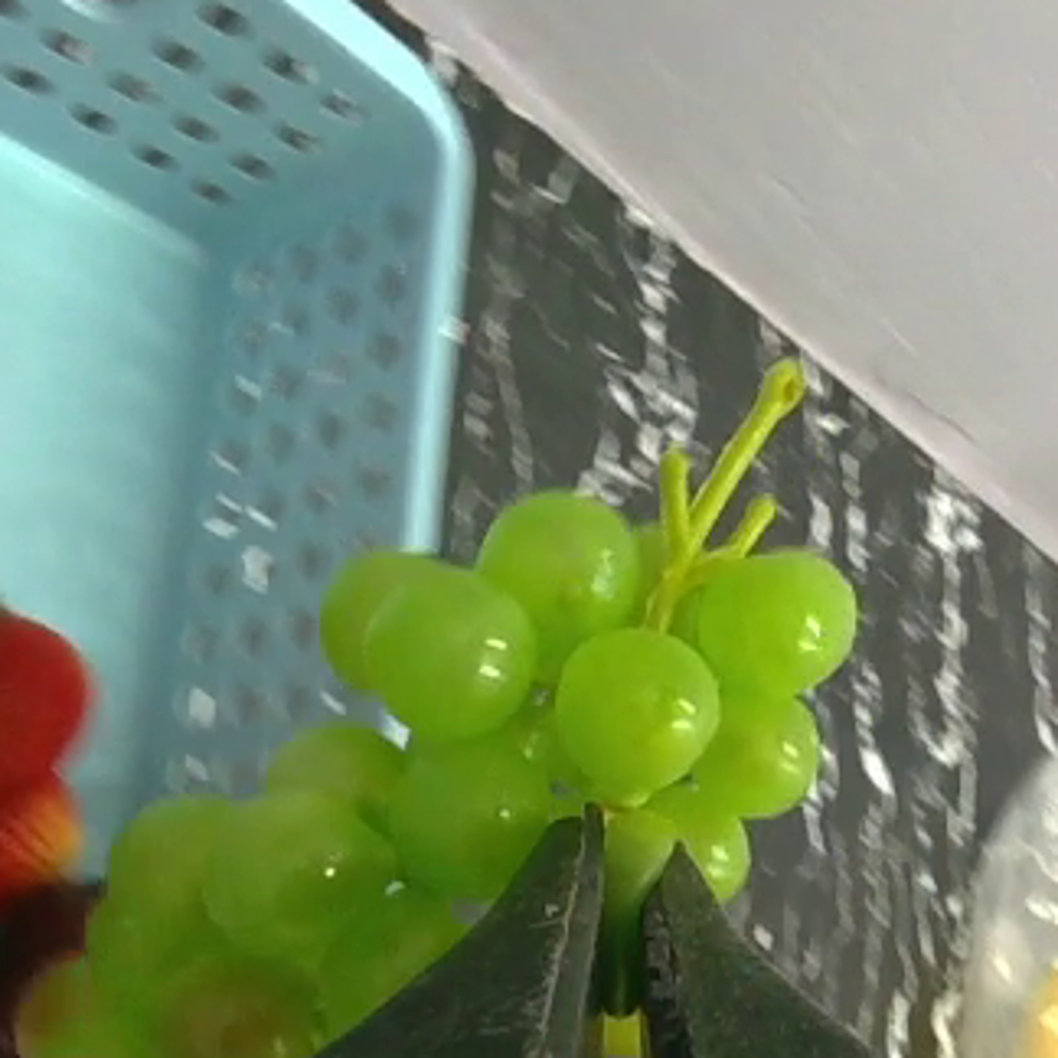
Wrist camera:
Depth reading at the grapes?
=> Estimated at 14.0 centimeters.
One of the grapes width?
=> Roughly 1.9 centimeters.
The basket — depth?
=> 29.7 centimeters, roughly.
